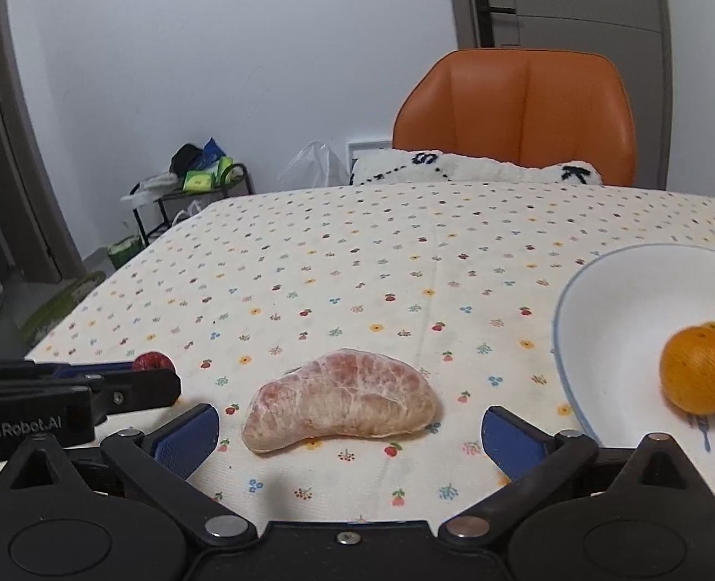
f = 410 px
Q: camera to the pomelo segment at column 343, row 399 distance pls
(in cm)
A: approximately 18.1cm
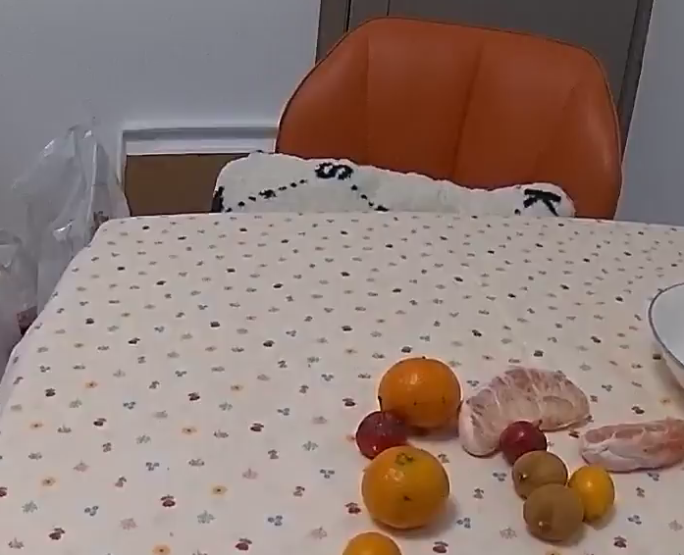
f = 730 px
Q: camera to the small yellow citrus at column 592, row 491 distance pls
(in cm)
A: approximately 32.4cm
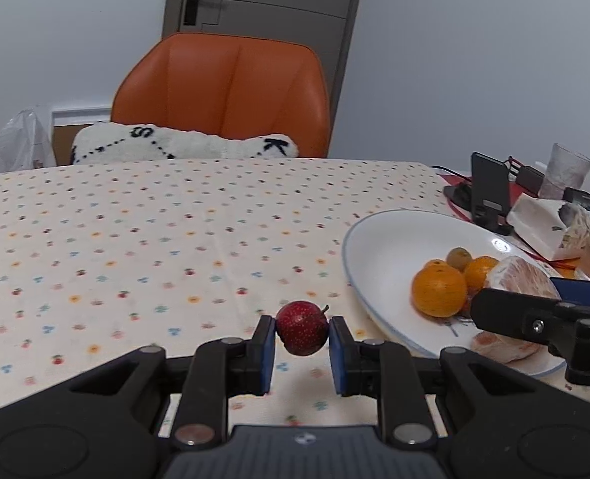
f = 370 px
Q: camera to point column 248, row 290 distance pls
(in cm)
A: approximately 27.3cm
